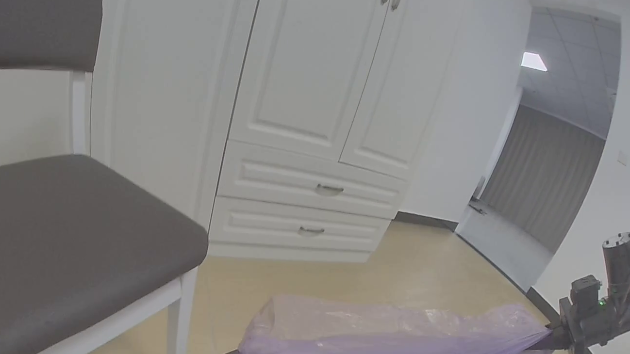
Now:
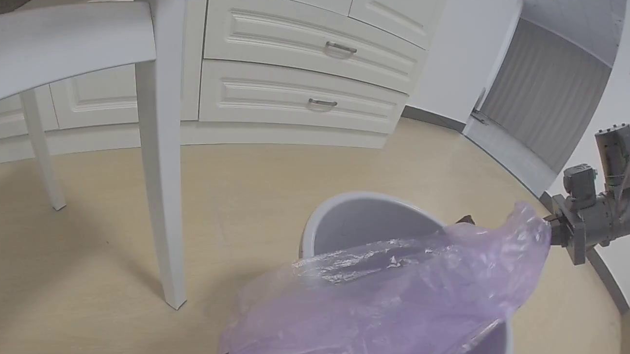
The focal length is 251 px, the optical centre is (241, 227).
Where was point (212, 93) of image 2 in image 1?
[221, 220]
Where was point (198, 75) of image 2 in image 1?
[210, 206]
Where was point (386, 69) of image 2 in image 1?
[370, 200]
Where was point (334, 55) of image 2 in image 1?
[324, 193]
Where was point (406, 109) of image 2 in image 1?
[397, 215]
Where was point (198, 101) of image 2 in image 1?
[208, 225]
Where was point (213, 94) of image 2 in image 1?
[221, 221]
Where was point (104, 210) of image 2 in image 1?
hidden
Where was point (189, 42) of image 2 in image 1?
[206, 181]
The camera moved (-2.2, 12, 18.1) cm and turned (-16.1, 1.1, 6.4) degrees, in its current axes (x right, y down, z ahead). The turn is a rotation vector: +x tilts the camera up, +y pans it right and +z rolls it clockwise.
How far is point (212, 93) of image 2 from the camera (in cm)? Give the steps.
Match in image 1: (221, 220)
Lens distortion: too large to triangulate
Depth by eye: about 64.8 cm
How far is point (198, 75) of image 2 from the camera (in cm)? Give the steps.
Match in image 1: (210, 206)
Lens distortion: too large to triangulate
Depth by eye: about 59.8 cm
